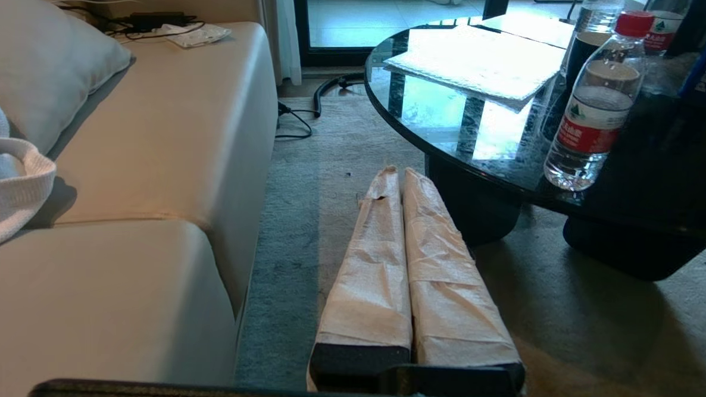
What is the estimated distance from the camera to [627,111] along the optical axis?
0.43m

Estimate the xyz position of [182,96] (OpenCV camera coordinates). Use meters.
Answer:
(-0.303, -0.181, 0.692)

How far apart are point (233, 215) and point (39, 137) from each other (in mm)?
277

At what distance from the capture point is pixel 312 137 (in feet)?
4.66

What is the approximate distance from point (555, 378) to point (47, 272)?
0.83 m

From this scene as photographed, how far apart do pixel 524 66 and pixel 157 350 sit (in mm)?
828

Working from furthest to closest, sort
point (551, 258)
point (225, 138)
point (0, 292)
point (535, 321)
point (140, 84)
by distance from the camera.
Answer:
1. point (551, 258)
2. point (535, 321)
3. point (140, 84)
4. point (225, 138)
5. point (0, 292)

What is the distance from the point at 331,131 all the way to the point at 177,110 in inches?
32.68

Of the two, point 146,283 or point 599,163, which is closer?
point 146,283

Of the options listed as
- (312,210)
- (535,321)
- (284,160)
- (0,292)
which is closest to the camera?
(0,292)

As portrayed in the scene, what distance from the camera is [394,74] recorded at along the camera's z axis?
2.568 feet

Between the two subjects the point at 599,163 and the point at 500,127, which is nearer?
the point at 599,163

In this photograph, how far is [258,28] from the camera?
1.03 metres

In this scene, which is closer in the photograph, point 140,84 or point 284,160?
point 140,84

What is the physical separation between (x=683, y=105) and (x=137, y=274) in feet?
3.01

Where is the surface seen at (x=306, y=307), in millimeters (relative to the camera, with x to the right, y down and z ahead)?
(-104, 245, 867)

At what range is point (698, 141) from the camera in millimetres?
599

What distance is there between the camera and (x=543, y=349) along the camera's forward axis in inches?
30.94

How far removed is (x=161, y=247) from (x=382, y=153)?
977 millimetres

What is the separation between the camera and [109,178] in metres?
0.52

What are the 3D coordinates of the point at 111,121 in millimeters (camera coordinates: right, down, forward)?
(-386, -123, 622)

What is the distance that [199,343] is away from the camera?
41.7cm

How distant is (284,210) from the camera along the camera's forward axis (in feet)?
3.67
